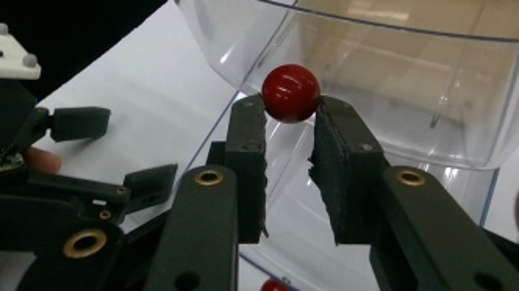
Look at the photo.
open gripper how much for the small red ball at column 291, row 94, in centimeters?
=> 1.8
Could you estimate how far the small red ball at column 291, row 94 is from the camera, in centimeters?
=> 10.1
